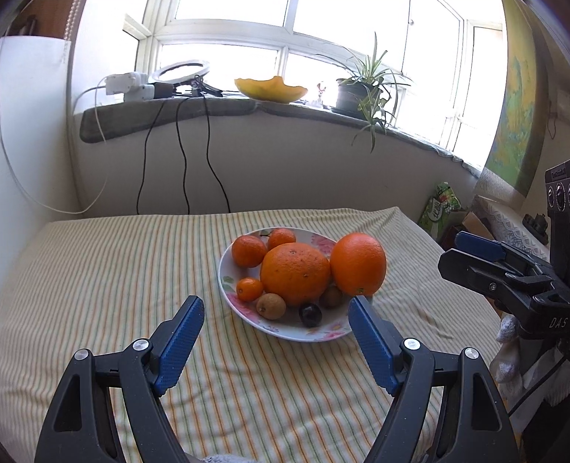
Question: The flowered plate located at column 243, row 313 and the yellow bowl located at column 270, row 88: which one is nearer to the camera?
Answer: The flowered plate is nearer.

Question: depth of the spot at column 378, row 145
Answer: Estimated at 58.4 centimeters.

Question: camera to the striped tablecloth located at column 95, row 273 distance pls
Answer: Its depth is about 21.7 centimeters.

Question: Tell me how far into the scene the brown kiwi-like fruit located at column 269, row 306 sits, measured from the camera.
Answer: The camera is 19.6 centimeters from the brown kiwi-like fruit located at column 269, row 306.

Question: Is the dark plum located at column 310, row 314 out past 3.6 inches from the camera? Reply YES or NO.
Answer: YES

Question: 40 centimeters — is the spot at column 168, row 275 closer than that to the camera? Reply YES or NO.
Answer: YES

